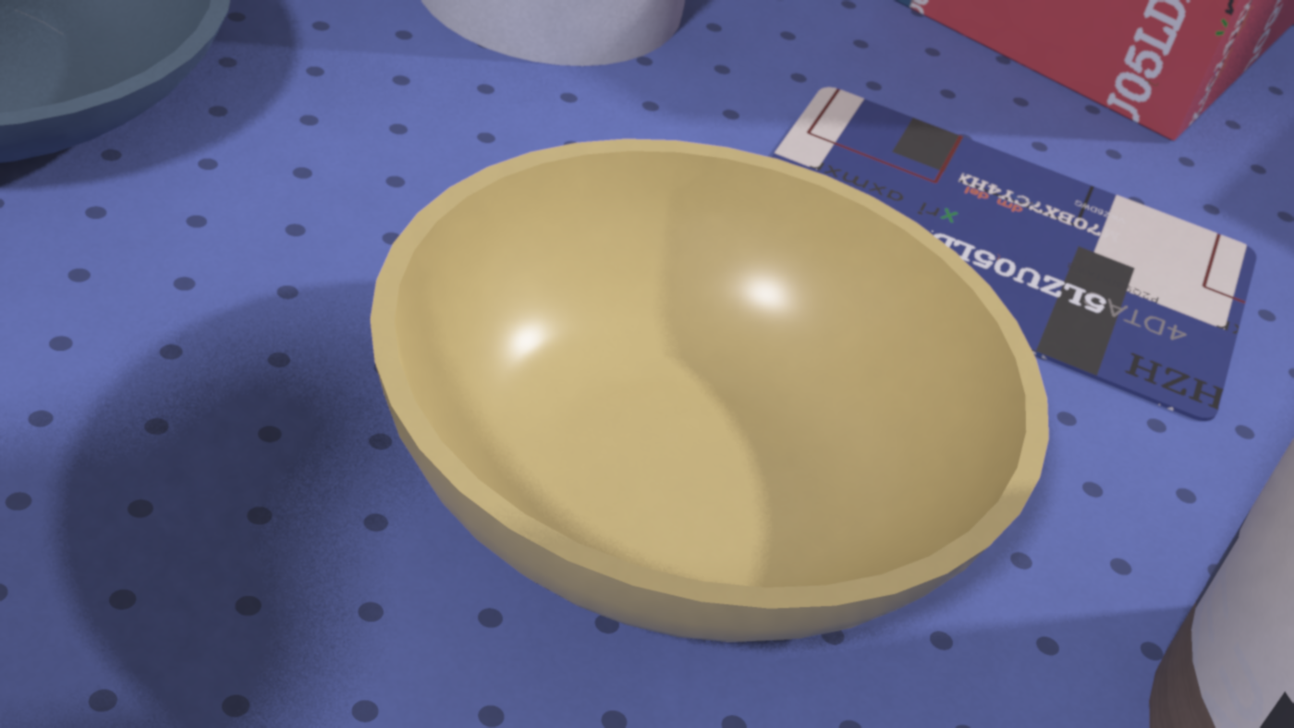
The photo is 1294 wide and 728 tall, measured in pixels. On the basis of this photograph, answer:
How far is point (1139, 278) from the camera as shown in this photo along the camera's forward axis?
295 millimetres

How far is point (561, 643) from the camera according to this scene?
21.5cm

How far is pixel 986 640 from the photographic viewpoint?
8.97 inches

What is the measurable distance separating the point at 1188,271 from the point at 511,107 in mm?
124

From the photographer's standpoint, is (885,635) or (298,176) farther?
(298,176)

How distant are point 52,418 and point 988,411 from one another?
0.417 feet

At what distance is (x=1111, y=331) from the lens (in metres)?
0.282

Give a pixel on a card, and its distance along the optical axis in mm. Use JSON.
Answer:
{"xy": [1051, 250], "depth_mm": 297}

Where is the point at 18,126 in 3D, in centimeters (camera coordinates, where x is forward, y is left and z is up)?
(24.1, 9.0, 3.4)

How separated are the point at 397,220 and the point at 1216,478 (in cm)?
13.5

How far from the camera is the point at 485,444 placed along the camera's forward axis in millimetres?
230

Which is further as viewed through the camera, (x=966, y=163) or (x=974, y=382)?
(x=966, y=163)

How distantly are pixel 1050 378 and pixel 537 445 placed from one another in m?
0.089

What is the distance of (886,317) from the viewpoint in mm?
249

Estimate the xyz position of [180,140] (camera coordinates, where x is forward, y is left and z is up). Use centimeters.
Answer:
(27.8, 7.7, 3.7)

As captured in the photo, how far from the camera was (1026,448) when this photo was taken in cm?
21.6

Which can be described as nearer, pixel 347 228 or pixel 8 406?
pixel 8 406

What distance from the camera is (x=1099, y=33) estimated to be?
33.0 cm
